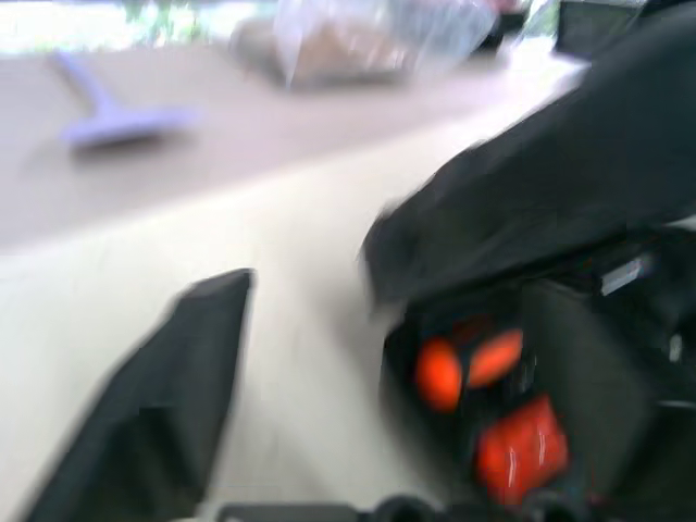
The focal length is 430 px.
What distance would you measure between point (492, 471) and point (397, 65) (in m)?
0.410

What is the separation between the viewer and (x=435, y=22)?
44.1 cm

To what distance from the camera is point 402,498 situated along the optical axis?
64mm

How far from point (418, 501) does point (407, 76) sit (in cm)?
47.2

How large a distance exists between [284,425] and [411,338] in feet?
0.188

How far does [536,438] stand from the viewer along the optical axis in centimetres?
13.3

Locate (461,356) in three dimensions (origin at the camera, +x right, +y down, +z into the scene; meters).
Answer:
(0.041, 0.033, 0.151)

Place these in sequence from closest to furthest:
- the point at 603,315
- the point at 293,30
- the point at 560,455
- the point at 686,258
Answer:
the point at 603,315 < the point at 560,455 < the point at 686,258 < the point at 293,30

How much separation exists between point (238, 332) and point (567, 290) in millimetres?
70

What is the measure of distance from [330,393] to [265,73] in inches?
14.39

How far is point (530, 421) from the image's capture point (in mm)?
138

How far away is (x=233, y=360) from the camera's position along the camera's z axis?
0.289ft

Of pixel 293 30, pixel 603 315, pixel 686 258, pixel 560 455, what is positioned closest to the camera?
pixel 603 315

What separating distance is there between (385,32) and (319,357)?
35.6 cm

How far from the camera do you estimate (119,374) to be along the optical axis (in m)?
0.068

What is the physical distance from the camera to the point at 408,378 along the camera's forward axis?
0.539ft

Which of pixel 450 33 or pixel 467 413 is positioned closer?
pixel 467 413

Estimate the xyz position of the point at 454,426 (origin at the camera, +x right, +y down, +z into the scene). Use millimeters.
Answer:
(38, 58, 150)

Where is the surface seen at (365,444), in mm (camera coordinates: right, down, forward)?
(7, 67, 158)

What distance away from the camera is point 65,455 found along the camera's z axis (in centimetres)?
6.0

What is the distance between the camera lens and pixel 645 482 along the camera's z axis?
6.9 cm

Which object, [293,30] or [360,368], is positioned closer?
[360,368]

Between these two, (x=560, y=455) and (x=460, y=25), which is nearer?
(x=560, y=455)
